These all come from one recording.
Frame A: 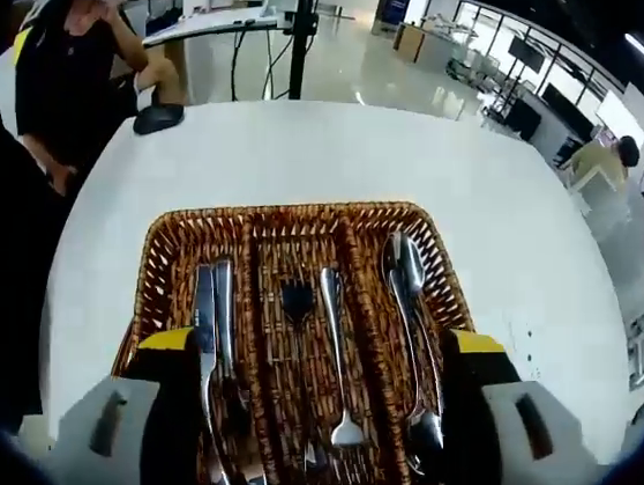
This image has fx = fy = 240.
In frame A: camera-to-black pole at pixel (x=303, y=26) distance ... 0.402 m.
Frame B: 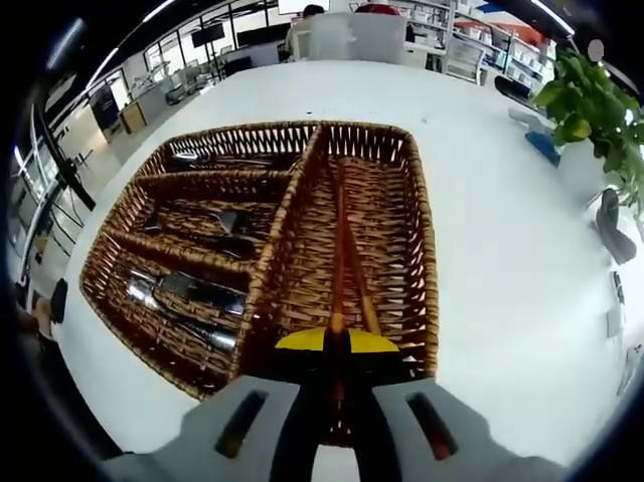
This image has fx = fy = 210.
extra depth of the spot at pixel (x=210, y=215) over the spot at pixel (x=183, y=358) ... 0.076 m.
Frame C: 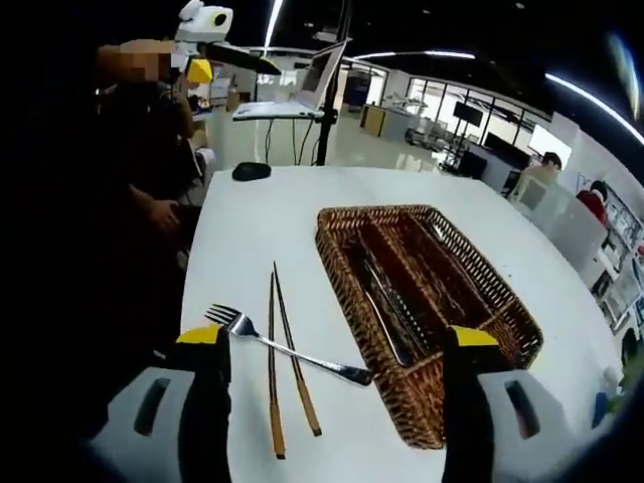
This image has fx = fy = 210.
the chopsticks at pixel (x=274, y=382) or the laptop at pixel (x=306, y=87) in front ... The chopsticks.
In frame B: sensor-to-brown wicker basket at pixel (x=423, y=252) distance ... 0.120 m.
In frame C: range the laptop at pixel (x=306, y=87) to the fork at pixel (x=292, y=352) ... 0.804 m.
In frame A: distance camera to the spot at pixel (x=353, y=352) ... 0.183 m.
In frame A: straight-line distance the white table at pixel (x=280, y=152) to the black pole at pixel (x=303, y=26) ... 0.392 m.
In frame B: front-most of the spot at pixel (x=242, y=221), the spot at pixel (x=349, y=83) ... The spot at pixel (x=242, y=221).
